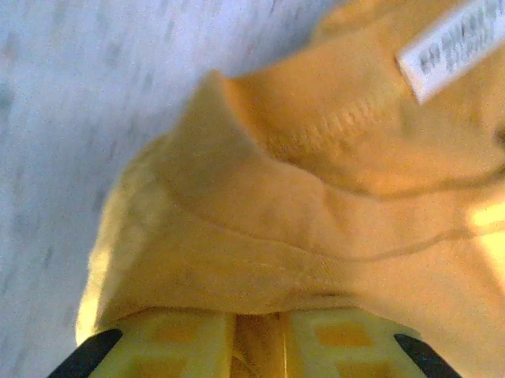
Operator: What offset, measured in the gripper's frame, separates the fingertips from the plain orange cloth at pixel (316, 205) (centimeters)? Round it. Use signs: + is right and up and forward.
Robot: (+2, +3, +1)
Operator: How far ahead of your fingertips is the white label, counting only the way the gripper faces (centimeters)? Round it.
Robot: 4
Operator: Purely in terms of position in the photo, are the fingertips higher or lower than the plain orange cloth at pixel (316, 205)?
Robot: lower
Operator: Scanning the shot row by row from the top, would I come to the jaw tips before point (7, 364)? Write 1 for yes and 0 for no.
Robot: 1
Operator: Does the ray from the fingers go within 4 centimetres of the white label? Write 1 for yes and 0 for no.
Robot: 0
